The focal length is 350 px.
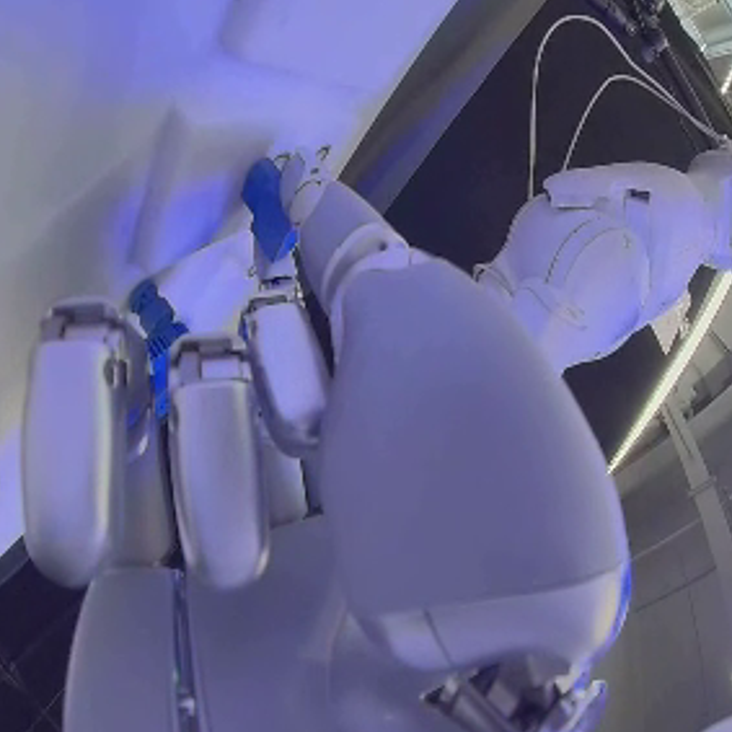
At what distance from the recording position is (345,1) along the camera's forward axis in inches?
3.56

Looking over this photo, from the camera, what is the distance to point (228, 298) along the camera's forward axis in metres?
0.235

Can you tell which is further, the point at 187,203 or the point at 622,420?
the point at 622,420

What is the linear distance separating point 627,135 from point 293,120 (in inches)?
30.13

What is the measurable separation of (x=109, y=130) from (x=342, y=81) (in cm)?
10.9

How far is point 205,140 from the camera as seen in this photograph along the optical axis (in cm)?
9.5

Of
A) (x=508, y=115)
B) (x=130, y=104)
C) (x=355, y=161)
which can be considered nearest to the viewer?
(x=130, y=104)

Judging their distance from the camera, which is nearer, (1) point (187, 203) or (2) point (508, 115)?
(1) point (187, 203)

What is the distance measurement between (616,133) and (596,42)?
0.513 feet

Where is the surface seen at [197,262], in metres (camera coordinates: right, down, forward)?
(-0.083, -0.039, 0.157)

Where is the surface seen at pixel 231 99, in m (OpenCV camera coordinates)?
(-0.043, -0.065, 0.091)

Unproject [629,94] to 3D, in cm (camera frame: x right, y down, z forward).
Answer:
(55.1, -42.6, 50.1)

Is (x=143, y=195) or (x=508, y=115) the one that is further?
(x=508, y=115)

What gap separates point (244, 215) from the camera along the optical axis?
15.3 cm

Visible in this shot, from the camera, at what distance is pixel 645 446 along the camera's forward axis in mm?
2593

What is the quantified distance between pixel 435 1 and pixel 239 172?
126mm

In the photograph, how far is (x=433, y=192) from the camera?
0.630 metres

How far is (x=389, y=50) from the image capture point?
5.75 inches

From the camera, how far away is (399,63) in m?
0.169

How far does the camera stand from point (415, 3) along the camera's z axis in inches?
4.95

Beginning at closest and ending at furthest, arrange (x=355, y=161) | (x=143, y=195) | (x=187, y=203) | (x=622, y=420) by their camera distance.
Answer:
(x=143, y=195), (x=187, y=203), (x=355, y=161), (x=622, y=420)

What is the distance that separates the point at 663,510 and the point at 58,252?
3381mm

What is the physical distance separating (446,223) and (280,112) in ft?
1.958
